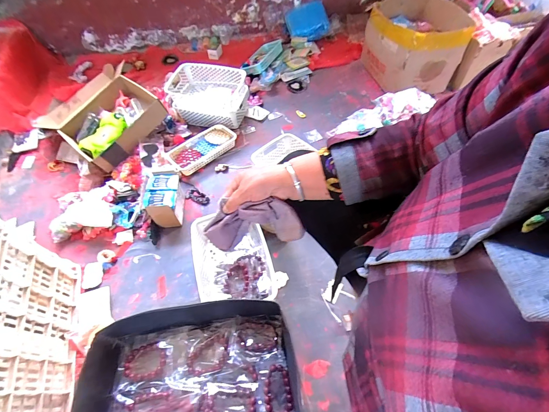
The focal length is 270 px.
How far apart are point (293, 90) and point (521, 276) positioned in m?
1.340

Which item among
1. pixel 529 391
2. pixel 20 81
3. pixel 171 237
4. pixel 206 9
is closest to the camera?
pixel 529 391

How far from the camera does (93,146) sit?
3.299 feet

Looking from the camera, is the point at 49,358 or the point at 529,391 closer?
the point at 529,391

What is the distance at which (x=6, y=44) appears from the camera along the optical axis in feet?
4.189

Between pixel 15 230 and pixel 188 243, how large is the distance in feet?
1.880

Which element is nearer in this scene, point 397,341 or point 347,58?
point 397,341

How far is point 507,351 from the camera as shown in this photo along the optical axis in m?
0.144

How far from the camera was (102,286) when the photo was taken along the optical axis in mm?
792

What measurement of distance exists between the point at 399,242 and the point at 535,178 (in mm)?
129

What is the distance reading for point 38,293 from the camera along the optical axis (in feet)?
2.156

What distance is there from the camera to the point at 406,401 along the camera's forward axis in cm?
19.2

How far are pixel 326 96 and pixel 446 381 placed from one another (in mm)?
1305

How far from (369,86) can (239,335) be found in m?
1.229

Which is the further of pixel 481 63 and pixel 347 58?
pixel 347 58

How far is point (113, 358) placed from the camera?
0.607 meters

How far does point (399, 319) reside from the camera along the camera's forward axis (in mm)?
226

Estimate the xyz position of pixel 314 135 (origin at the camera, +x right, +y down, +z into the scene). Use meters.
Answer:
(0.168, -0.301, 1.151)

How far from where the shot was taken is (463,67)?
1.177 metres

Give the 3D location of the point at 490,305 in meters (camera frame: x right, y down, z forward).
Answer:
(0.127, 0.059, 0.160)

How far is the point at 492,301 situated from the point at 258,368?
1.809 feet

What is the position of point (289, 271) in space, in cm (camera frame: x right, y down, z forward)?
(4.4, 19.7, 81.3)

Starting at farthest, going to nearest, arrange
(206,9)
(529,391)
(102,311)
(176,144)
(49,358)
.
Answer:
(206,9), (176,144), (102,311), (49,358), (529,391)
